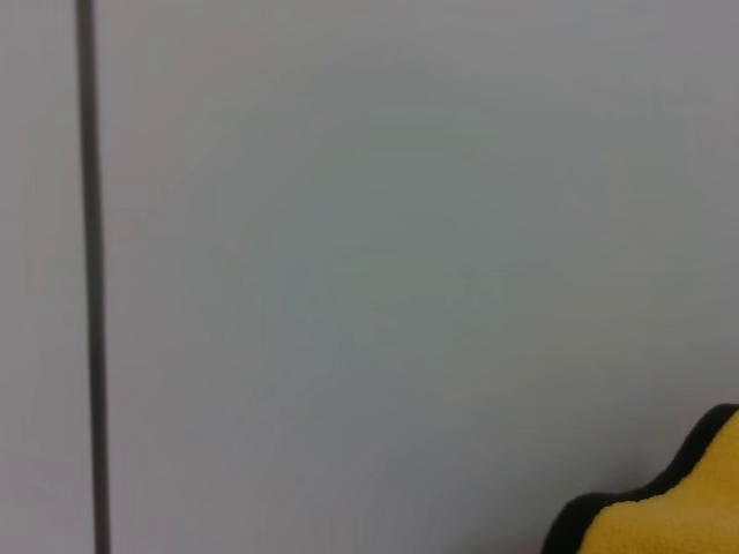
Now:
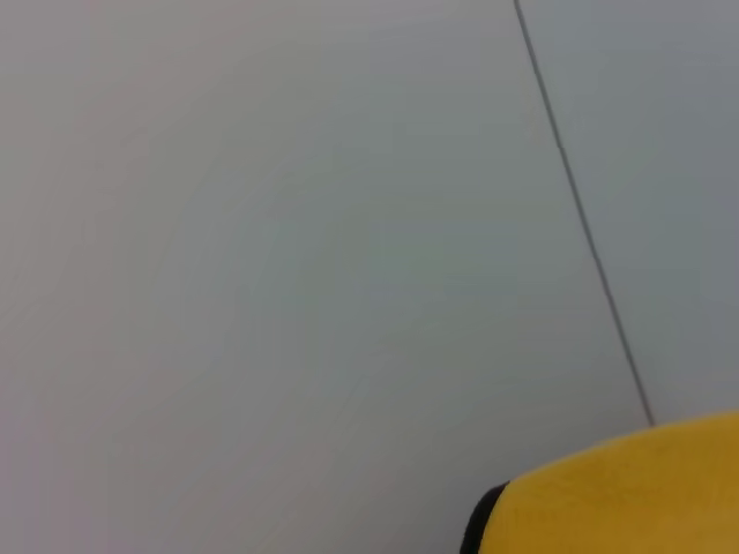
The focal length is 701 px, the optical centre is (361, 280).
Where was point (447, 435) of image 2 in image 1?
[666, 334]
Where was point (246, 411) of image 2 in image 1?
[506, 236]
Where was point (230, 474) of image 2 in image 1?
[469, 286]
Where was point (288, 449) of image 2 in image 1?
[527, 286]
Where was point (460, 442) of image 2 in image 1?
[674, 345]
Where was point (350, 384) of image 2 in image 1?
[605, 251]
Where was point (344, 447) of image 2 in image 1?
[576, 305]
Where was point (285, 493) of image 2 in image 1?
[508, 323]
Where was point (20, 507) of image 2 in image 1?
[291, 238]
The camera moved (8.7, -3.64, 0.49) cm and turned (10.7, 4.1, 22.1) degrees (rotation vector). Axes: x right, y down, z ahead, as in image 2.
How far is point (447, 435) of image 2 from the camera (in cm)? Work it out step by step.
Same point in image 1: (666, 334)
Lens distortion: small
Corrected for the turn = (666, 334) rotated by (-10.7, -4.1, -22.1) degrees = (636, 353)
Shift in x = 636 - 447 = 189 px
Pixels from centre = 636 - 361 = 275 px
Depth = (focal length * move right - pixels from centre * move ahead) / shift = (701 * 8.7 - 275 * 0.49) / 189 = (6098.7 - 134.75) / 189 = 5963.95 / 189 = 31.6 cm
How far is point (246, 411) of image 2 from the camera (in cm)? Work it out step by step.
Same point in image 1: (506, 236)
Lens distortion: small
Corrected for the turn = (506, 236) rotated by (-10.7, -4.1, -22.1) degrees = (453, 323)
Shift in x = 453 - 246 = 207 px
Pixels from centre = 453 - 361 = 92 px
Depth = (focal length * move right - pixels from centre * move ahead) / shift = (701 * 8.7 - 92 * 0.49) / 207 = (6098.7 - 45.08) / 207 = 6053.62 / 207 = 29.2 cm
